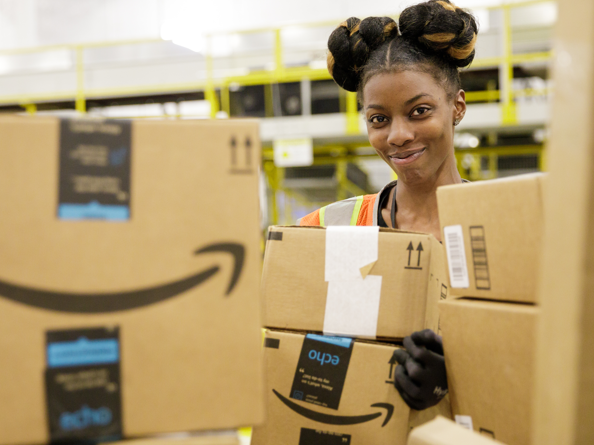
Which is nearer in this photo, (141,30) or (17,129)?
(17,129)

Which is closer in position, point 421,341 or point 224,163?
point 224,163

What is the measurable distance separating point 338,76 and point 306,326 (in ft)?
3.47

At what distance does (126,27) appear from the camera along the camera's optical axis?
8.62 m

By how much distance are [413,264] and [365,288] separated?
0.11 metres

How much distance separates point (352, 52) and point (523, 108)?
3914mm

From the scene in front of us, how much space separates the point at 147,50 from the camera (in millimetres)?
8543

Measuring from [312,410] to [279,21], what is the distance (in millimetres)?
7994

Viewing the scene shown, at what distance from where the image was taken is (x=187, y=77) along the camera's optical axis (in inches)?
287

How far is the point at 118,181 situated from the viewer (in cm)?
72

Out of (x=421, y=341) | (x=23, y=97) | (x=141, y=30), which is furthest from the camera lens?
(x=141, y=30)

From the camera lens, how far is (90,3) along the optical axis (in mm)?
8679

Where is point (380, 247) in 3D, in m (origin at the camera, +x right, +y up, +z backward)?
(0.17, -0.05, -1.11)

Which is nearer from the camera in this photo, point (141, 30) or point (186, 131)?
point (186, 131)

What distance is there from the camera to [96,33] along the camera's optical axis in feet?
28.3

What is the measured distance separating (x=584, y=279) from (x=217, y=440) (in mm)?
502

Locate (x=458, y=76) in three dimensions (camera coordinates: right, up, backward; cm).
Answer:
(54, 49, -183)

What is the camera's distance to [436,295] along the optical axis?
3.79 ft

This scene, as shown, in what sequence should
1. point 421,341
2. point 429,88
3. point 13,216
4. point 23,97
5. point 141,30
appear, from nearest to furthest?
point 13,216
point 421,341
point 429,88
point 23,97
point 141,30

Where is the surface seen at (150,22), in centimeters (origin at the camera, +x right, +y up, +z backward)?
(-236, 322, -854)

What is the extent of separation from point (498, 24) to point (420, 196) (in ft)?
19.9

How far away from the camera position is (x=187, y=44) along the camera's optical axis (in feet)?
27.2

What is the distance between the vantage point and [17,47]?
339 inches
